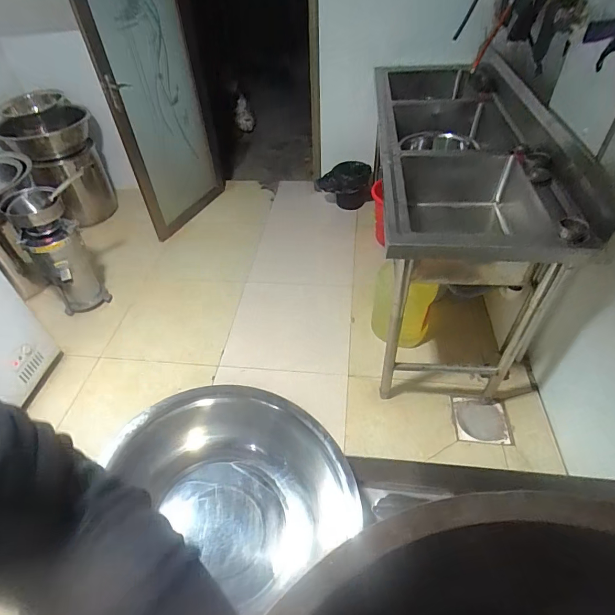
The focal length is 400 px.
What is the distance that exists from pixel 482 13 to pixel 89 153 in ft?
7.24

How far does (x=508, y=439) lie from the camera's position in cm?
153.5

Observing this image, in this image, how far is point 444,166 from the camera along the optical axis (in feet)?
4.70

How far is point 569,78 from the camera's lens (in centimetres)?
132.3

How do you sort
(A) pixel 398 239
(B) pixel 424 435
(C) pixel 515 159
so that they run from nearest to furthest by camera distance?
(A) pixel 398 239 → (C) pixel 515 159 → (B) pixel 424 435

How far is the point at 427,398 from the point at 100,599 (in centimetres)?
155.7

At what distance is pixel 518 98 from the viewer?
4.969ft

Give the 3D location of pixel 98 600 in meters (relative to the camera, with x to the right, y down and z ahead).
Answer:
(-0.131, 0.184, 0.237)

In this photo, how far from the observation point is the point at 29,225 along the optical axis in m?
1.68

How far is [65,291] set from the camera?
2065 mm

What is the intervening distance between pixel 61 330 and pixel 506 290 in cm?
213.7

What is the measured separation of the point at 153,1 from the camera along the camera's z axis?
6.266 feet

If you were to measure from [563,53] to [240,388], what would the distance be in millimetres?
1412

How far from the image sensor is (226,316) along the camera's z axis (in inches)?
83.26

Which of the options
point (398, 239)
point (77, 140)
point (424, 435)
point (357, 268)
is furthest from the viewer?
point (77, 140)

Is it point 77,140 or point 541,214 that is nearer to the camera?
point 541,214

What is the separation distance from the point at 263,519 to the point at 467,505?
33.3cm

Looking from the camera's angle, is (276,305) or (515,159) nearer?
(515,159)

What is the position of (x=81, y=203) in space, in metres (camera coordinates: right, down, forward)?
(-1.432, -0.657, 2.494)

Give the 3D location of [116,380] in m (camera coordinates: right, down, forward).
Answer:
(-0.903, 0.347, 1.829)

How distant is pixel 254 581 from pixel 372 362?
4.255ft

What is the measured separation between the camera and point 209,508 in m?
0.63

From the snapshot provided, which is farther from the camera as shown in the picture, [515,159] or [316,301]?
[316,301]
